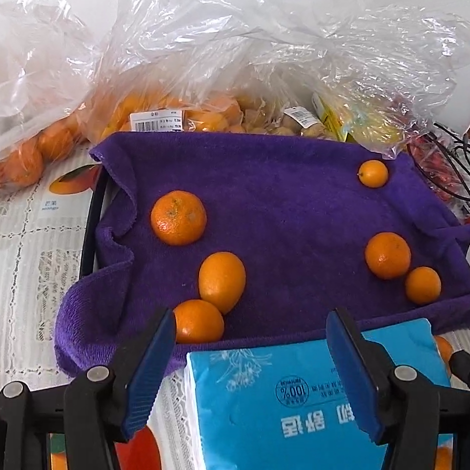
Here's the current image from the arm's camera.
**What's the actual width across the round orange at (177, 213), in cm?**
4.2 centimetres.

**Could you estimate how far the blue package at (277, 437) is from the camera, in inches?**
4.6 inches.

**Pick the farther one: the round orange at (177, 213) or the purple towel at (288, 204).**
The purple towel.

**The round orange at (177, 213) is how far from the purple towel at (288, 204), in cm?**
11.5 centimetres.

